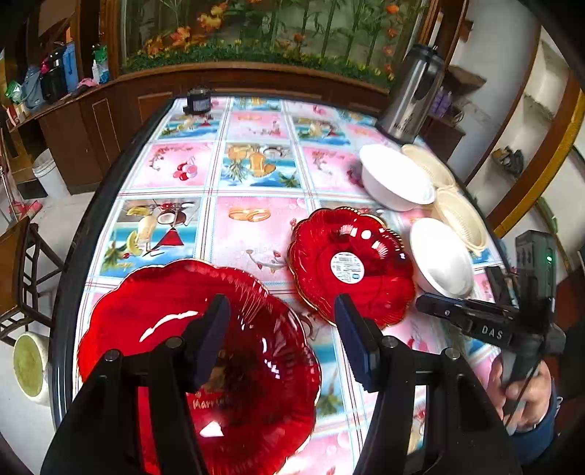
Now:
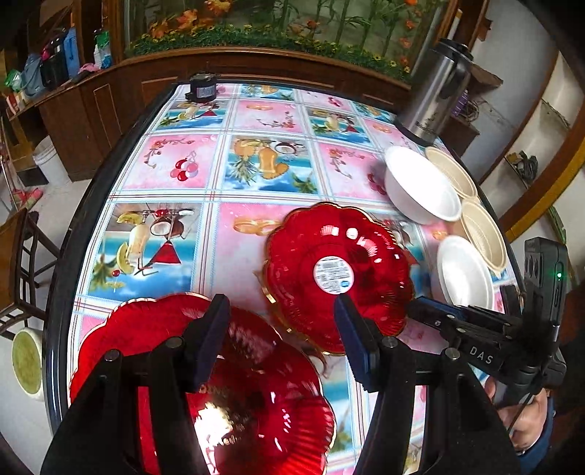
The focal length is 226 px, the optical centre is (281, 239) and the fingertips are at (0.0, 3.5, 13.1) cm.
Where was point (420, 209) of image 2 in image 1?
[396, 198]
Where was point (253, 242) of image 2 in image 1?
[246, 227]
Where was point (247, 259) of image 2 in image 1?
[241, 240]
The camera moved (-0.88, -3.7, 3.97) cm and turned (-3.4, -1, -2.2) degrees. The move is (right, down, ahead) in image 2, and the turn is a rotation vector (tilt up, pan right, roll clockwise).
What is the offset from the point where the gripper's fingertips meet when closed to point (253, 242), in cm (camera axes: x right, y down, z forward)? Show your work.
Match in image 1: (246, 227)
Lens distortion: small
Corrected for the turn = (246, 227) rotated by (3.4, 1, 2.2) degrees = (251, 212)
Shift in y = 212 - 242 = -30 px
Pixels from centre = 212 - 239 = -27 px
Depth = (focal length * move down - pixels from centre * move ahead) / shift = (226 * (-3.7) - (-27) * 3.97) / (-30) = (-836.2 - (-107.19)) / (-30) = -729.01 / (-30) = 24.3 cm
Right of the camera = (x - centre x) * depth / focal length = (253 - 281) * 24.3 / 226 = -3.0 cm
Down from the camera = (y - centre y) * depth / focal length = (242 - 239) * 24.3 / 226 = 0.3 cm
From the fingertips = (right, down, depth) - fingertips = (-3.0, 0.3, 24.3) - (0.0, 3.5, 13.1) = (-3.0, -3.2, 11.2) cm
Between the fingers? no
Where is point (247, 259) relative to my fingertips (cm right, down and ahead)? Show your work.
Match in image 1: (241, 240)
Lens distortion: small
Corrected for the turn = (241, 240) rotated by (3.4, 1, 2.2) degrees = (245, 225)
Shift in y = 225 - 259 = -34 px
Pixels from centre = 225 - 239 = -14 px
Depth = (focal length * move down - pixels from centre * move ahead) / shift = (226 * (-3.7) - (-14) * 3.97) / (-34) = (-836.2 - (-55.58)) / (-34) = -780.62 / (-34) = 23.0 cm
Right of the camera = (x - centre x) * depth / focal length = (247 - 281) * 23.0 / 226 = -3.5 cm
Down from the camera = (y - centre y) * depth / focal length = (259 - 239) * 23.0 / 226 = 2.0 cm
From the fingertips = (right, down, depth) - fingertips = (-3.5, 2.0, 23.0) - (0.0, 3.5, 13.1) = (-3.5, -1.5, 9.9) cm
Between the fingers? no
